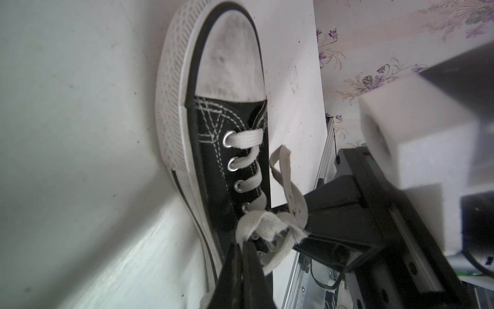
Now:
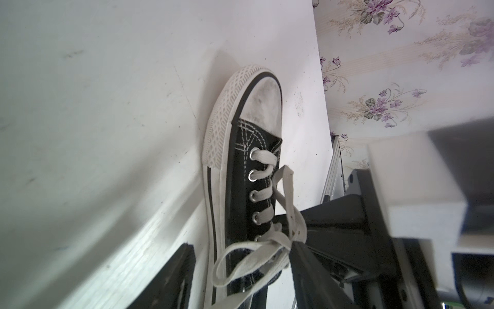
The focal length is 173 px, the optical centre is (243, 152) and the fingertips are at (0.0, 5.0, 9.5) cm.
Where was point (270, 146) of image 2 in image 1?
[250, 119]
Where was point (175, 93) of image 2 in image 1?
[125, 44]
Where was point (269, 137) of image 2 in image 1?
[247, 108]
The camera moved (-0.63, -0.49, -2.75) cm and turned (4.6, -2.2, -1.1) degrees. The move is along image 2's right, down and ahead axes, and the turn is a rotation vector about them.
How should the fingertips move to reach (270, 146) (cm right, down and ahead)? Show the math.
Match in image 1: (250, 119)
Lens distortion: small, but non-square pixels can throw off triangulation
Estimated depth ≈ 14.5 cm
Right of the camera = (x - centre x) × depth / focal length = (270 - 243) × 14.5 / 173 = 2.3 cm
Down from the camera = (y - centre y) × depth / focal length = (146 - 152) × 14.5 / 173 = -0.5 cm
Offset = (right, down, depth) - fingertips = (2.3, -0.5, 14.5) - (0.0, 5.0, 9.5) = (2.3, -5.5, 5.0) cm
Would the fingertips close on that exact spot? no
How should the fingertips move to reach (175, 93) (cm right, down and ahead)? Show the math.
Match in image 1: (125, 44)
Lens distortion: small
Without the rotation = (125, 44) rotated by (-4.6, 2.2, 1.1) degrees = (141, 63)
Parallax in x = 141 - 175 = -34 px
Pixels from centre = 141 - 243 = -102 px
Depth = (focal length × move right - pixels from centre × move ahead) / parallax = (173 × (-0.63) - (-102) × (-2.75)) / (-34) = (-108.99 - 280.5) / (-34) = -389.49 / (-34) = 11.5 cm
Right of the camera ≈ -4.5 cm
Down from the camera ≈ -3.6 cm
Offset = (right, down, depth) - fingertips = (-4.5, -3.6, 11.5) - (0.0, 5.0, 9.5) = (-4.5, -8.6, 2.0) cm
Would the fingertips close on that exact spot? no
